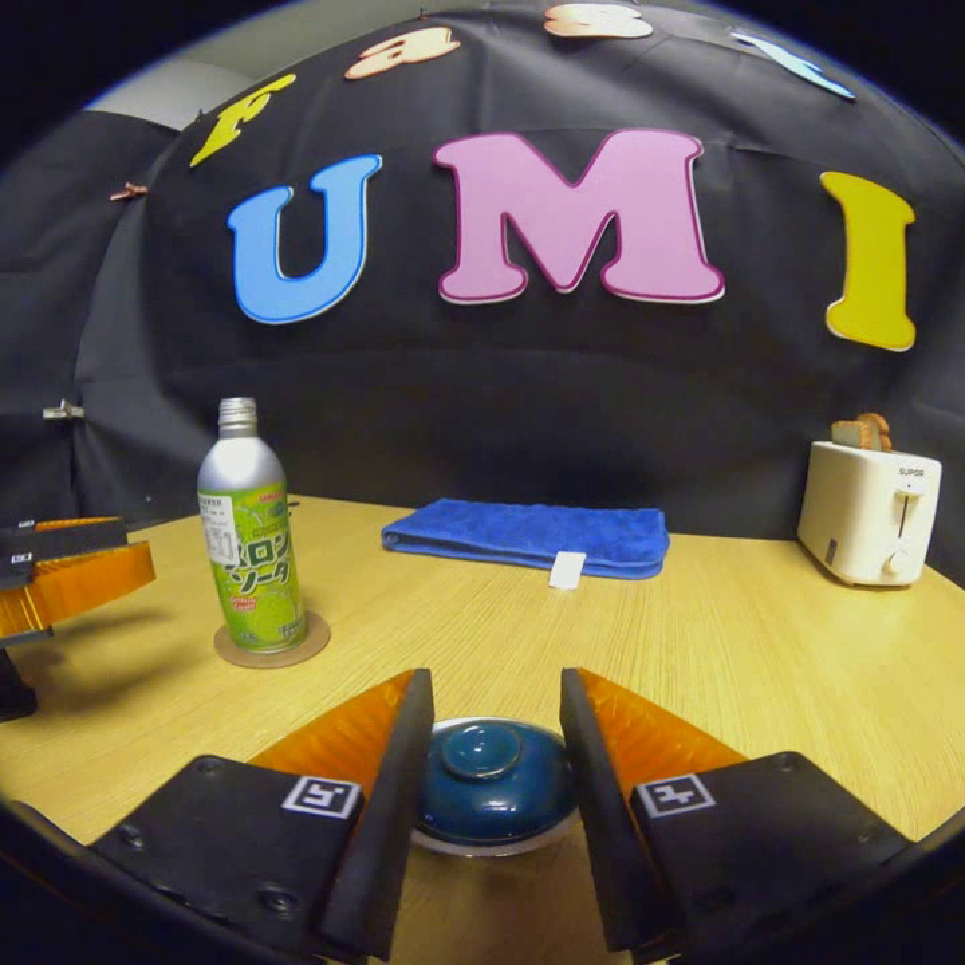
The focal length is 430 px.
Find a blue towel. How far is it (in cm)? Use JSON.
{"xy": [472, 531], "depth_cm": 58.3}
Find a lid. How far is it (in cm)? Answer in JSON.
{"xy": [496, 772], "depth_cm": 9.6}
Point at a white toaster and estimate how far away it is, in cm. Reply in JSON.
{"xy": [853, 471], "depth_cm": 37.3}
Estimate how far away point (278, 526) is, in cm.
27.2
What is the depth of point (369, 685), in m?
0.259
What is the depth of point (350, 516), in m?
0.720
